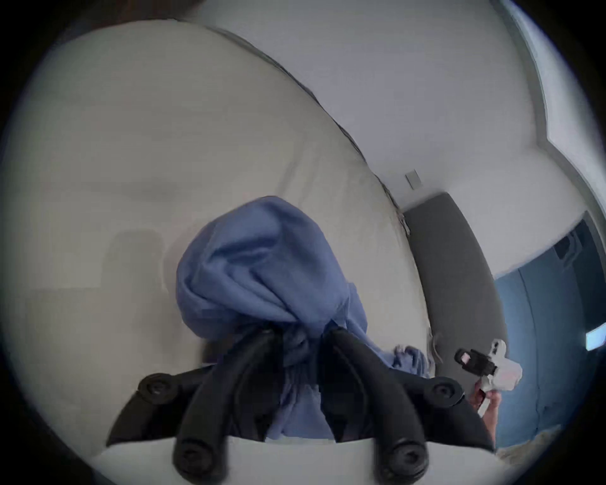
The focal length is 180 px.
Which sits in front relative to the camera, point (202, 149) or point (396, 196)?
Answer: point (202, 149)
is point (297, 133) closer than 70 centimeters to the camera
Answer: yes
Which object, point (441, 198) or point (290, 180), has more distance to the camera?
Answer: point (441, 198)
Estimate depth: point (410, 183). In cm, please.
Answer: approx. 122.7 centimeters
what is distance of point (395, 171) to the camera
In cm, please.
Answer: approx. 117.9 centimeters
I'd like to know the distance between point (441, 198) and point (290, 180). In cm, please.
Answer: approx. 150.6 centimeters
